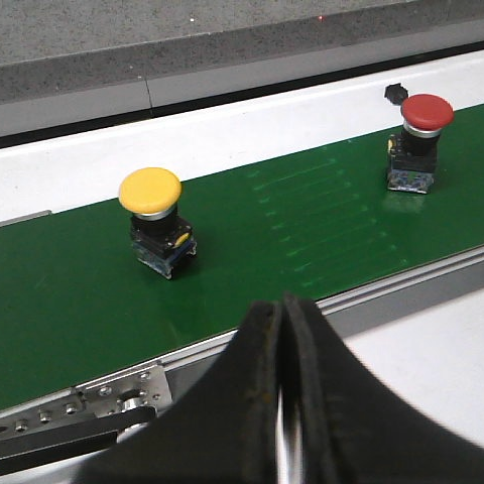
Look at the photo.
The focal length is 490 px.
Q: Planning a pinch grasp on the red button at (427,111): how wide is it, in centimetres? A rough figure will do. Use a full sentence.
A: The real-world width of the red button at (427,111) is close to 4cm.
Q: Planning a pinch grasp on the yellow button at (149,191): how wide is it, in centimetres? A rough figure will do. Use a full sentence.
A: The real-world width of the yellow button at (149,191) is close to 4cm.
